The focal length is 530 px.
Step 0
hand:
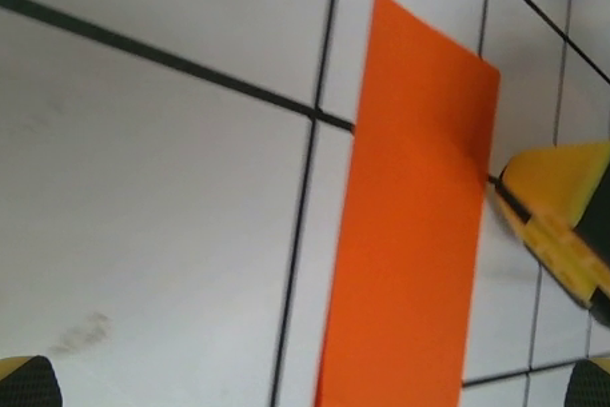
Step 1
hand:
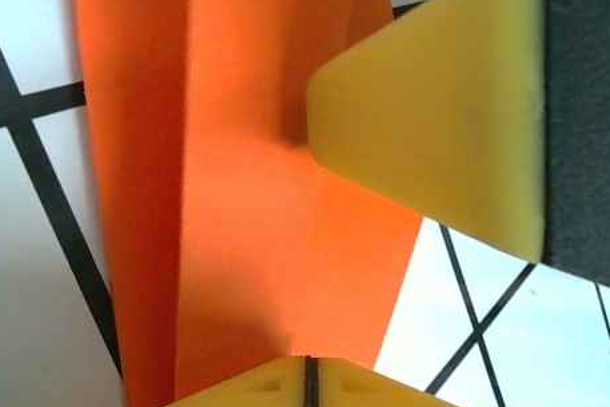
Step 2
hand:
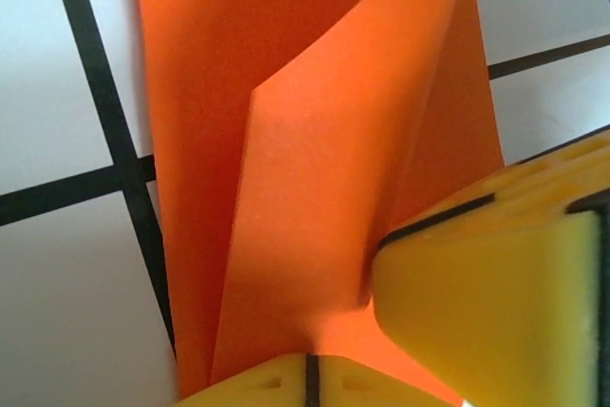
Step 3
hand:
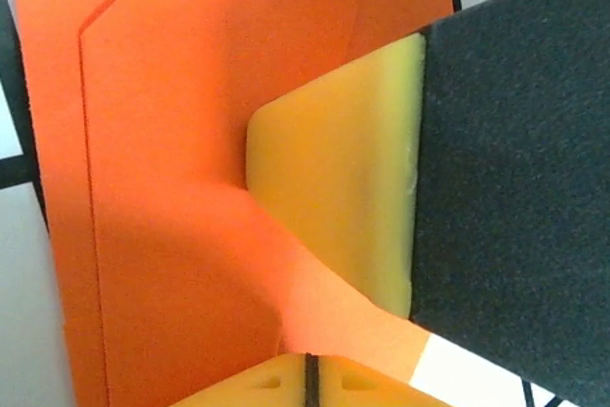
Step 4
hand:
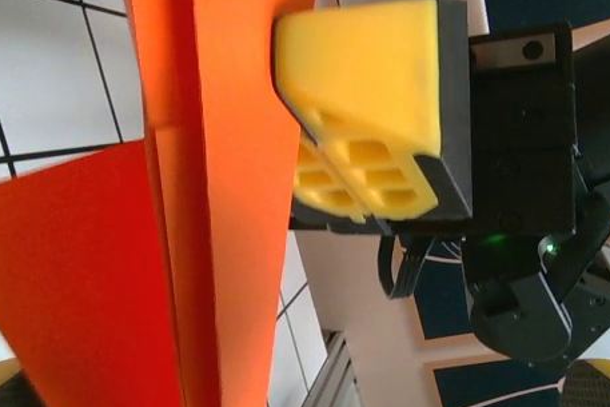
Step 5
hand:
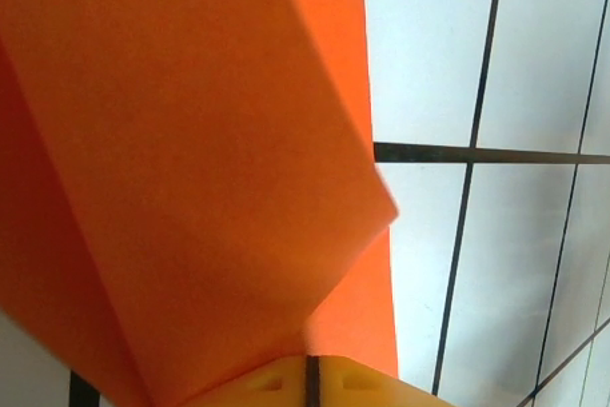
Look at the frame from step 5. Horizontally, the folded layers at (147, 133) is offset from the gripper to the left.
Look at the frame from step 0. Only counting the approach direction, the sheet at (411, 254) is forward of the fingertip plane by 11.3 centimetres.
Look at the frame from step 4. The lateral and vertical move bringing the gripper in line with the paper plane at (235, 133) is 1.3 centimetres left and 4.1 centimetres up.
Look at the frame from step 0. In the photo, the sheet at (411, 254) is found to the right of the gripper.
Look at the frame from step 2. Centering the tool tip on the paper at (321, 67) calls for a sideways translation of 0.1 centimetres right.
